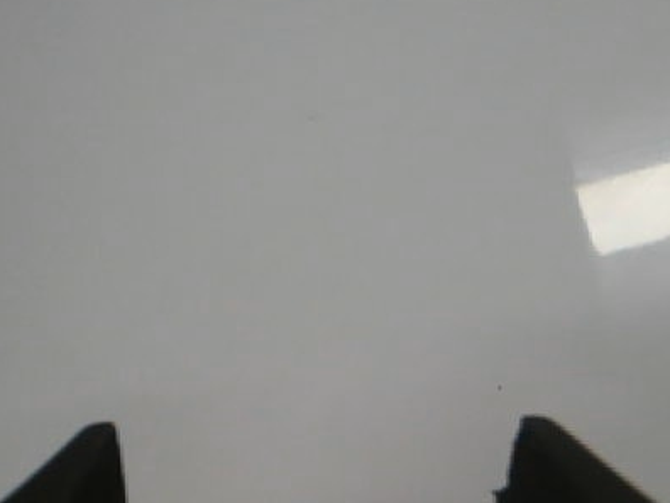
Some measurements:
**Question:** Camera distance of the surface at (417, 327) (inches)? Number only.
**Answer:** 11

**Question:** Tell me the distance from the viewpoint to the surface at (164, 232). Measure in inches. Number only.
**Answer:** 14

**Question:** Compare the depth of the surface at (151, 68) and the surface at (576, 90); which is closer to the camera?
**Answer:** surface at (576, 90)

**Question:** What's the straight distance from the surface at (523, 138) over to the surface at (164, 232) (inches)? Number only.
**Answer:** 6

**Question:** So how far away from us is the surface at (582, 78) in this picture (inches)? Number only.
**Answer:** 11

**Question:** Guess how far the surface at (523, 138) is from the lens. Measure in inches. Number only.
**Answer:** 11

